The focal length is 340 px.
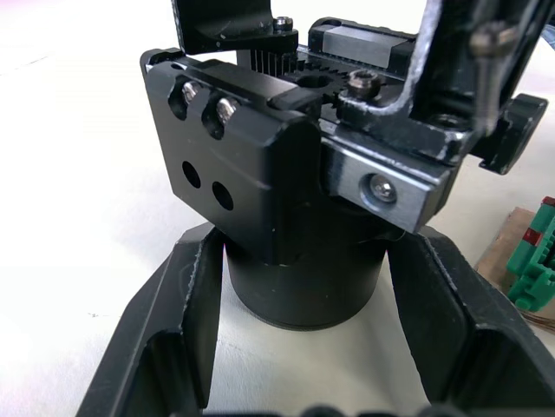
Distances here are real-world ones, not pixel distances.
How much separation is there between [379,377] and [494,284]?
1.96 inches

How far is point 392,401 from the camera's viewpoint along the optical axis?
8.4 centimetres

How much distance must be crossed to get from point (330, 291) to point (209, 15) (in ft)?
0.225

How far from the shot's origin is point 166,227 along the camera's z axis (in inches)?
4.78

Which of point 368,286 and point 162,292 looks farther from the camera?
point 368,286

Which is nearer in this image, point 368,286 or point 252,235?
point 252,235

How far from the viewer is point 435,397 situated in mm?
67

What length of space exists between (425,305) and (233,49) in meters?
0.070

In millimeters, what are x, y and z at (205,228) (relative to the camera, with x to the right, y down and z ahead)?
(-17, 5, 82)

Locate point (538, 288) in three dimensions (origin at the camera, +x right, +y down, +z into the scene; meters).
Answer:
(0.075, 0.024, 0.097)

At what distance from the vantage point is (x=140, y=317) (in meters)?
0.061

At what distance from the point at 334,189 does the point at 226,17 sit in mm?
46

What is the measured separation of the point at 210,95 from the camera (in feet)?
0.198

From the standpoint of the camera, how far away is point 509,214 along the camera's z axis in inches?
5.22

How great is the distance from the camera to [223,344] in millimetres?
95

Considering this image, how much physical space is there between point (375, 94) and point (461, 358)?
0.049 metres

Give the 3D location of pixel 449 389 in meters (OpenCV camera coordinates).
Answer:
(0.033, 0.034, 0.064)

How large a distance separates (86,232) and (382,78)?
4.20 inches

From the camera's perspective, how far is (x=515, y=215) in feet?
0.423

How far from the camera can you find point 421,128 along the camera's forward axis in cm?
6.0

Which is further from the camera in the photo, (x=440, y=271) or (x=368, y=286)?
(x=368, y=286)
